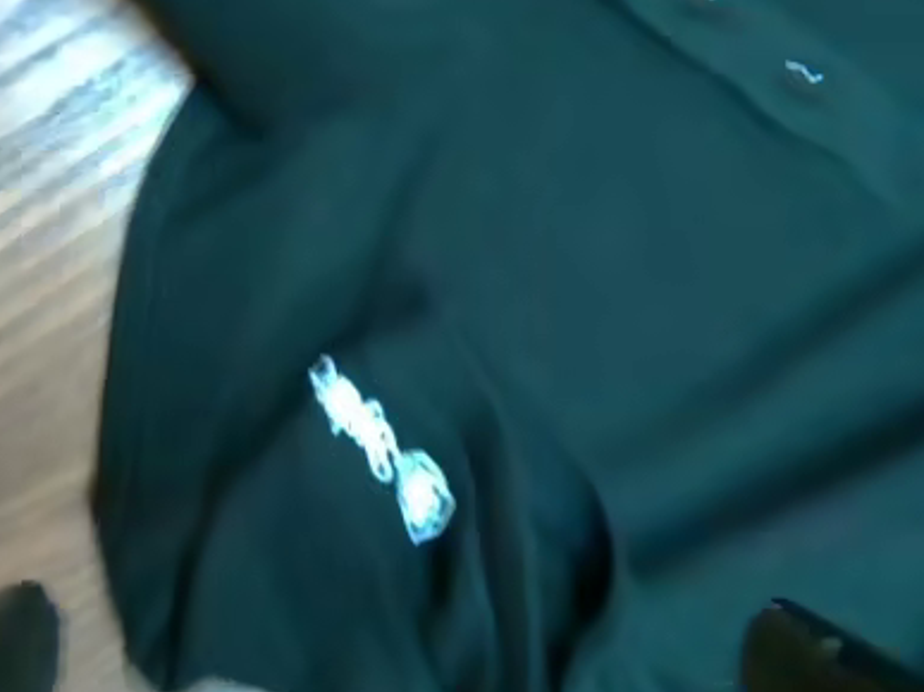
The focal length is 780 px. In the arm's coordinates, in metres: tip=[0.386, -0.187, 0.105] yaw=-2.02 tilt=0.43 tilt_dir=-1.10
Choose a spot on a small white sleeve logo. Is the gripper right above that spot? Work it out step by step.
Small white sleeve logo: pixel (383, 452)
Going straight down, the gripper lands at: (293, 440)
Gap right in the image: about 0.021 m
Gap up in the image: about -0.003 m
Image right, in the arm's axes = (cos(yaw), sin(yaw)) = (cos(-2.02), sin(-2.02)) = (-0.434, -0.901)
Image up, in the arm's axes = (-sin(yaw), cos(yaw)) = (0.901, -0.434)
Move = gap right * image right + gap up * image up = 0.021 * (-0.434, -0.901) + (-0.003) * (0.901, -0.434) = (-0.012, -0.018) m
Goal = tip + move = (0.386, -0.187) + (-0.012, -0.018) = (0.374, -0.205) m
Length of the move = sqrt((-0.012)^2 + (-0.018)^2) = 0.022 m
Lined up (within 0.02 m)? 0.022 >= 0.02, so no
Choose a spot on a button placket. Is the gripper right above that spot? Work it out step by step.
Button placket: pixel (750, 41)
Going straight down, the gripper lands at: (293, 440)
Gap right in the image: about 0.134 m
Gap up in the image: about 0.109 m
Image right, in the arm's axes = (cos(yaw), sin(yaw)) = (cos(-2.02), sin(-2.02)) = (-0.434, -0.901)
Image up, in the arm's axes = (-sin(yaw), cos(yaw)) = (0.901, -0.434)
Move = gap right * image right + gap up * image up = 0.134 * (-0.434, -0.901) + 0.109 * (0.901, -0.434) = (0.040, -0.168) m
Goal = tip + move = (0.386, -0.187) + (0.040, -0.168) = (0.426, -0.355) m
Length of the move = sqrt(0.040^2 + (-0.168)^2) = 0.173 m
Lined up (within 0.02 m)? 0.173 >= 0.02, so no
